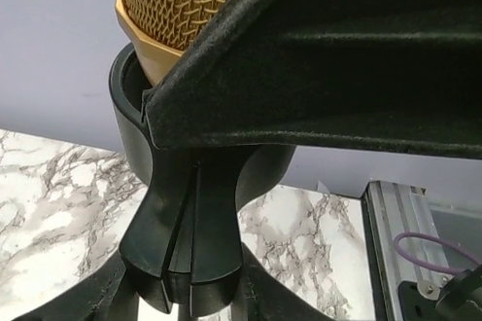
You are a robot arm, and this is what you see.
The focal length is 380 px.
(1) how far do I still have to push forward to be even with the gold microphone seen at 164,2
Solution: About 0.6 in, forward only.
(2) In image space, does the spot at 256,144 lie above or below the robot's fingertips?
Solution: The spot at 256,144 appears above the robot's fingertips in the image.
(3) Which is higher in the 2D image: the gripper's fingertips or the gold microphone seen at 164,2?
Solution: The gold microphone seen at 164,2 is higher in the 2D image.
